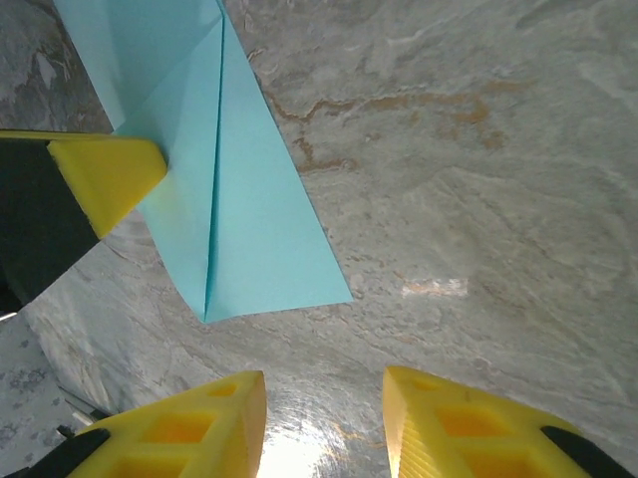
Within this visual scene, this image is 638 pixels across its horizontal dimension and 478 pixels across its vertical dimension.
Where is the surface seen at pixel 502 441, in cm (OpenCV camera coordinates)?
(2.8, 3.1, 5.9)

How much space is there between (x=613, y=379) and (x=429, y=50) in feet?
0.280

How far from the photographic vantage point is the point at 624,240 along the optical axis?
0.250 feet

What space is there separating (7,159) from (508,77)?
0.469 ft

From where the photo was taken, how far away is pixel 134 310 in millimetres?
276

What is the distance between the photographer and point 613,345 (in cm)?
8.5

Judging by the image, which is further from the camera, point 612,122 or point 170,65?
point 170,65

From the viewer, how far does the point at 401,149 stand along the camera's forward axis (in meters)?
0.099

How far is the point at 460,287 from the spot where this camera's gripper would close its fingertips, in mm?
44

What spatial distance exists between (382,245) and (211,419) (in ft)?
0.218

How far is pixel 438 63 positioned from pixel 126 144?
113 millimetres

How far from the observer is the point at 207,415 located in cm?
7.1

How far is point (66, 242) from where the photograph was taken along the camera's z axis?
5.16 inches

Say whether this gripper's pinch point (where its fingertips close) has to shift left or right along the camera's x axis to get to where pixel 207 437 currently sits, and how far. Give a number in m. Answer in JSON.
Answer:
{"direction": "left", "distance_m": 0.019}

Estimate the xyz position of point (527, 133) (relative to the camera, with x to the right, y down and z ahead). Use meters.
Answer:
(0.043, -0.022, 0.080)

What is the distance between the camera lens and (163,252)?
20.9 cm

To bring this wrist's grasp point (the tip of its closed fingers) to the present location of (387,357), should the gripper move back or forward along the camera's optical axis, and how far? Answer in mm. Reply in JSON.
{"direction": "forward", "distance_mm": 38}

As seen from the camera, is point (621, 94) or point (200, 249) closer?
point (621, 94)

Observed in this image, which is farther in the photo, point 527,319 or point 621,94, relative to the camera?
point 527,319

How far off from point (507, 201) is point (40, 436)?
0.828 metres

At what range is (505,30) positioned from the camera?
76 mm

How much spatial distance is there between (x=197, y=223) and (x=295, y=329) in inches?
2.58

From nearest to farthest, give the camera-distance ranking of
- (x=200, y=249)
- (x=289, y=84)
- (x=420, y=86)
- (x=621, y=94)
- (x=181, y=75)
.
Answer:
1. (x=621, y=94)
2. (x=420, y=86)
3. (x=289, y=84)
4. (x=181, y=75)
5. (x=200, y=249)

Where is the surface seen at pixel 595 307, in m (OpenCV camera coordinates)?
(0.060, 0.015, 0.084)

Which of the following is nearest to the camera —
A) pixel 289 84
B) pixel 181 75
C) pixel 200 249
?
pixel 289 84

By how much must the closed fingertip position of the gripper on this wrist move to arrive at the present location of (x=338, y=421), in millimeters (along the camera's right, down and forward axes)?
(7, 42, 71)

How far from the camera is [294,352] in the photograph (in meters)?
0.166
